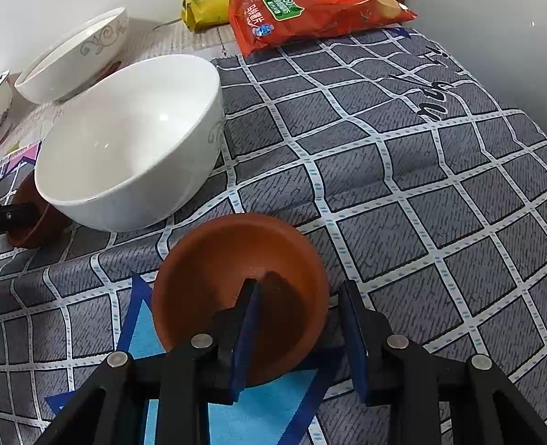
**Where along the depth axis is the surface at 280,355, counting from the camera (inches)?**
About 3.7 in.

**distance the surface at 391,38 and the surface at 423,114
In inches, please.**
About 6.6 in.

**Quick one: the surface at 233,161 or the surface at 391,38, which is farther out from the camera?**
The surface at 391,38.

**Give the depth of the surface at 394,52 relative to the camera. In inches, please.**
About 9.1 in.

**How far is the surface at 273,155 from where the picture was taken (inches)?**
About 6.6 in.

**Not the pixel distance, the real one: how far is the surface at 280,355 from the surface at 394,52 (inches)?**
About 11.2 in.

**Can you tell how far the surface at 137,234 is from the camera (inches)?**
About 6.1 in.

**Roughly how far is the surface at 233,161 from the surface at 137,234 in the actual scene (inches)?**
About 3.0 in.

